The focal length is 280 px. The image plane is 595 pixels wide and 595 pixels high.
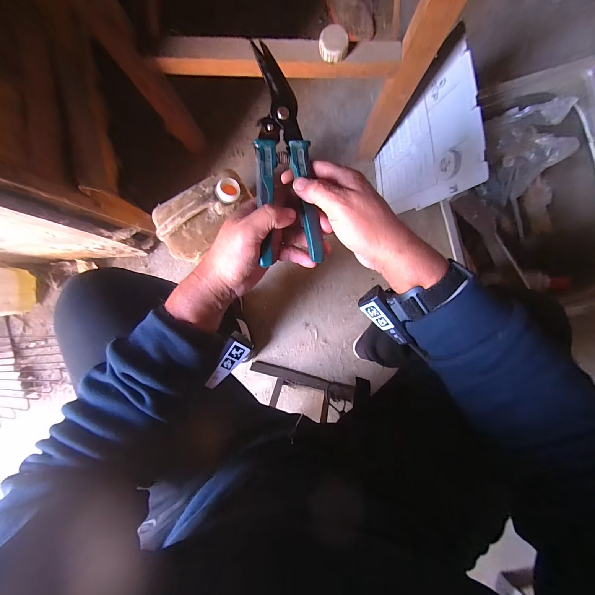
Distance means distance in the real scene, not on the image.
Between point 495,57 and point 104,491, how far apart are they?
46.04 inches

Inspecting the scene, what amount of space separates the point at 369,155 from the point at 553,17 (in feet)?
2.044

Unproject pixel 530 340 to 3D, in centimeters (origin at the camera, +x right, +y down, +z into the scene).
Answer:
(19.4, 3.6, 23.4)

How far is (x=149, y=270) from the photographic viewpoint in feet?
2.574

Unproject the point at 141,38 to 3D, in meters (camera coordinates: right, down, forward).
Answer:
(-0.269, -0.446, 0.485)

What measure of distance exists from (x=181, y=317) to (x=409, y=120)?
630 mm

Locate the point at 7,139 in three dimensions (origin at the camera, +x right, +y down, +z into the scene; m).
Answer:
(-0.378, -0.206, 0.366)

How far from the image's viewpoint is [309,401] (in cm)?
80.3

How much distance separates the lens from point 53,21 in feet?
1.409

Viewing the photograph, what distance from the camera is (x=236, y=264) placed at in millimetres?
277

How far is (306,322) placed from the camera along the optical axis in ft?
2.607

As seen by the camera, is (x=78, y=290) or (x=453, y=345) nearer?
(x=453, y=345)

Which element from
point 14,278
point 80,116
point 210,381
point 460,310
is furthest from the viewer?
point 14,278

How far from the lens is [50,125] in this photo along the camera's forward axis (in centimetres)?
43.1

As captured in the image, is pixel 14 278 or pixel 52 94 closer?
pixel 52 94

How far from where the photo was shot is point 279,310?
31.15 inches

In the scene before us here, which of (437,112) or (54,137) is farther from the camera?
(437,112)

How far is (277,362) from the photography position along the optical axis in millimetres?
795

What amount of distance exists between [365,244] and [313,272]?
51.7 centimetres

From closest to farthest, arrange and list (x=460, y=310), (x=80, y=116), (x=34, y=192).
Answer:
(x=460, y=310) → (x=34, y=192) → (x=80, y=116)

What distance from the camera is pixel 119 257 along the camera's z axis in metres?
0.771

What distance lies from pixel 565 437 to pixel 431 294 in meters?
0.162

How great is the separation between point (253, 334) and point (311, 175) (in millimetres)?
556
